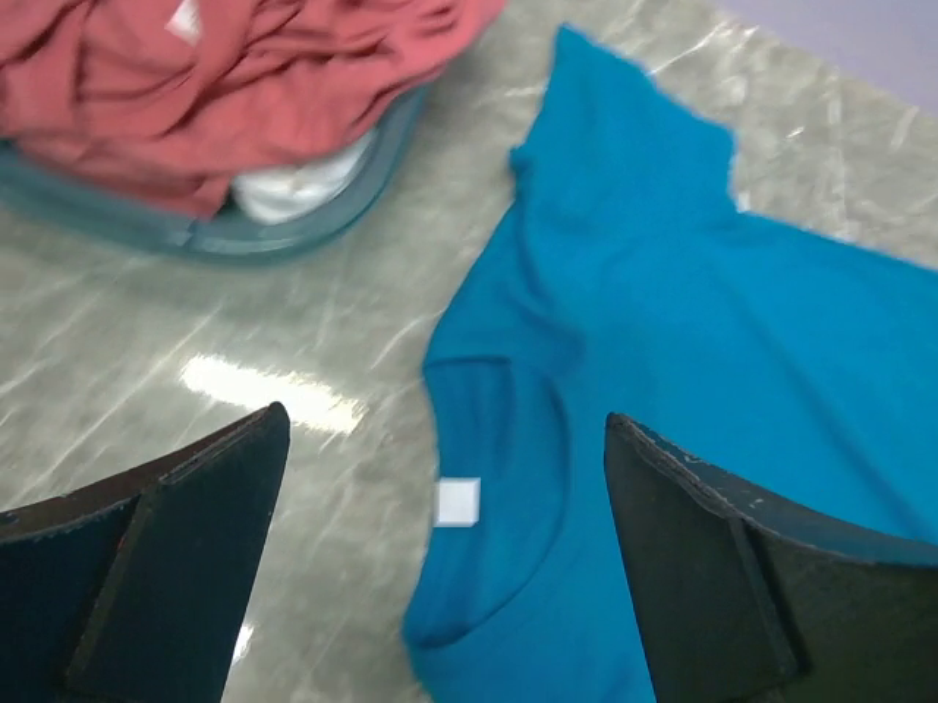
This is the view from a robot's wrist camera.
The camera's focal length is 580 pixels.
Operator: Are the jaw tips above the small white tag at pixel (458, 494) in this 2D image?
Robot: yes
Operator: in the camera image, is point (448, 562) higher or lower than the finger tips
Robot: lower
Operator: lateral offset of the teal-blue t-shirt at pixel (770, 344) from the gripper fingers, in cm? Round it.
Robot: 23 cm to the right
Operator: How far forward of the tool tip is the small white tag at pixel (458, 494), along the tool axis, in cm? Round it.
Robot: 7 cm
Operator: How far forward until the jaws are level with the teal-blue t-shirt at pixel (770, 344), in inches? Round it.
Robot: 8 in
